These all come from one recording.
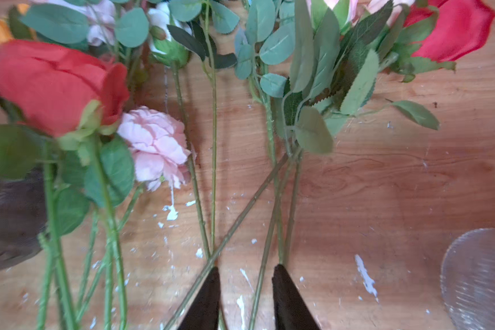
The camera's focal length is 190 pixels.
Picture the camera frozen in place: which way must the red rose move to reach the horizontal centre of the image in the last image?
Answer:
right
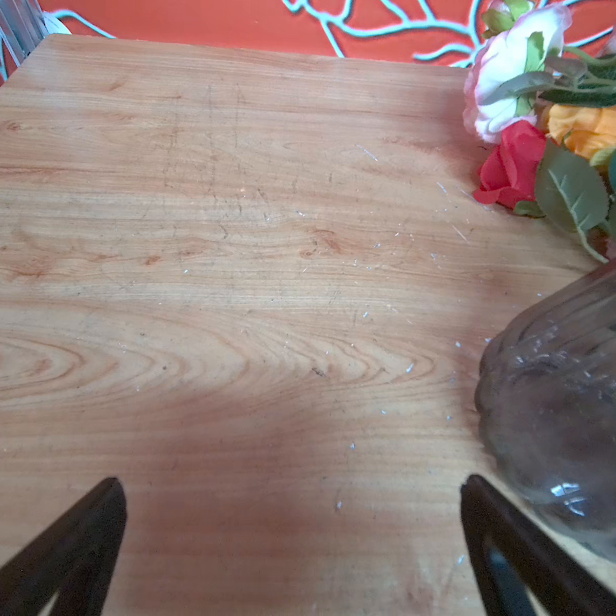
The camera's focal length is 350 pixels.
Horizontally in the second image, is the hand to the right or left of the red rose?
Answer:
left
